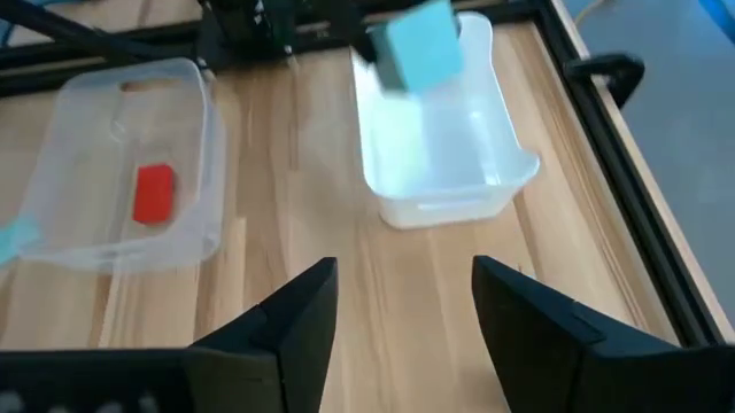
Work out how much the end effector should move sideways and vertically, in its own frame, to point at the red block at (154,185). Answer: Left 24.2 centimetres, down 5.8 centimetres.
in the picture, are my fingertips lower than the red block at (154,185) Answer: Yes.
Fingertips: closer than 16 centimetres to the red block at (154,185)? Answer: No.
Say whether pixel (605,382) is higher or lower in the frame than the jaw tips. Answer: Lower.
